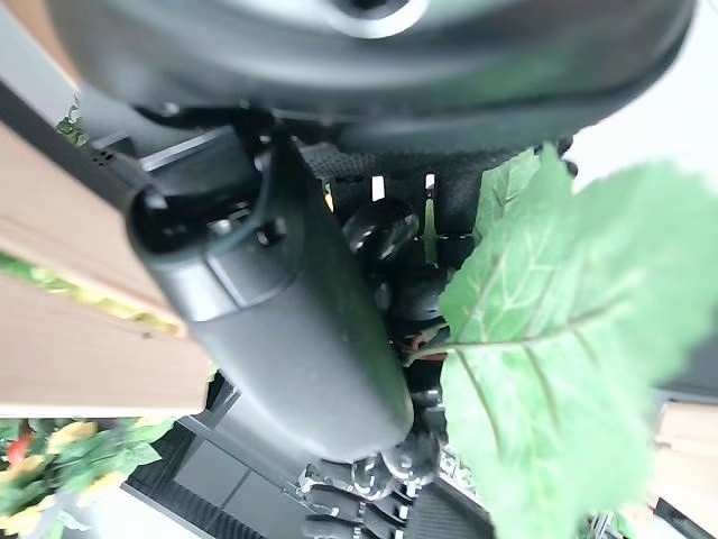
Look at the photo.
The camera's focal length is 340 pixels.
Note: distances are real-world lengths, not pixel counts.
Q1. How far is the spot at (544,366) away from the spot at (250,98)? Round it.
A1. Straight line: 8 cm.

Q2. Which is closest to the camera between the spot at (569,81) and the spot at (526,274)?
A2. That would be the spot at (569,81).

Q3. Which is nearer to us in this shot, the spot at (365,57) or the spot at (460,309)?
A3. The spot at (365,57) sits closer.

Q4. between the spot at (250,98) and the spot at (389,192) which is further from camera
A4. The spot at (389,192) is further away.

Q5. Quick one: depth of the spot at (544,366)? Round it.
A5. 8 cm.

